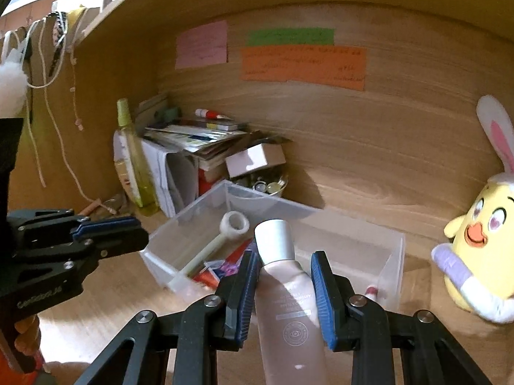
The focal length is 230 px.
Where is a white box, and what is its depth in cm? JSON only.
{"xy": [264, 155], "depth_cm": 32.5}
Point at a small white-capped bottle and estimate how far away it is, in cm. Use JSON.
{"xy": [291, 338], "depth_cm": 8.9}
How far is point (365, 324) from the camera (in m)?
0.064
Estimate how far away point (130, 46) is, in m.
0.327
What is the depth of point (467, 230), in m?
0.210
